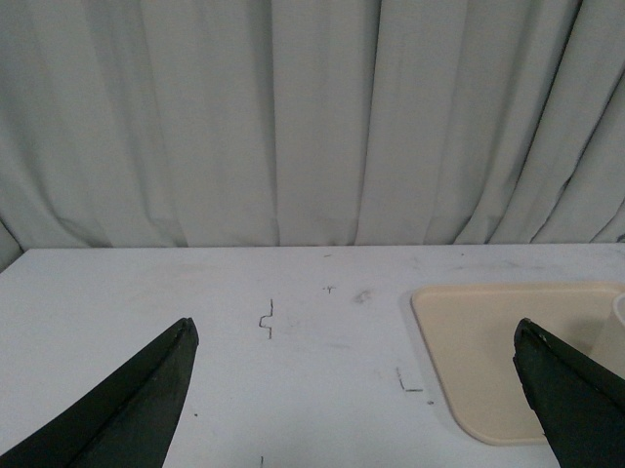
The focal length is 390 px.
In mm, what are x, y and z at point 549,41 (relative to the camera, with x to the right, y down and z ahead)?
(274, -230, 447)

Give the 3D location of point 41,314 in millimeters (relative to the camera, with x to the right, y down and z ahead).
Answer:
(-343, 95, 489)

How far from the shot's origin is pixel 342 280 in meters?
0.55

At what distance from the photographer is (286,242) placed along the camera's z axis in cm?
61.5

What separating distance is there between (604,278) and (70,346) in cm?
71.4

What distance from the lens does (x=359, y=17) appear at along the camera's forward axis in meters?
0.42

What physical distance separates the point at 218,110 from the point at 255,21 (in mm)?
109

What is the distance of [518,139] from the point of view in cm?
51.6

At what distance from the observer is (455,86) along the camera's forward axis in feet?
1.58

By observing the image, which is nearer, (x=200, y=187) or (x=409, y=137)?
(x=409, y=137)

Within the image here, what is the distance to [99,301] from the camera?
51.1 centimetres

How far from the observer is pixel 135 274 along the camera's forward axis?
0.56 metres

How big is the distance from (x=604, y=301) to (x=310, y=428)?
1.406ft

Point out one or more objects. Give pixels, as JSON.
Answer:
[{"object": "plate", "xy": [488, 342]}]

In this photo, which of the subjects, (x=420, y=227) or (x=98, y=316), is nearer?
(x=98, y=316)

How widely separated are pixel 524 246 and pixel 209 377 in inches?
20.90

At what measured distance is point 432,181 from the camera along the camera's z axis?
547mm

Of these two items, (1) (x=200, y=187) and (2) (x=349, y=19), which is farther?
(1) (x=200, y=187)
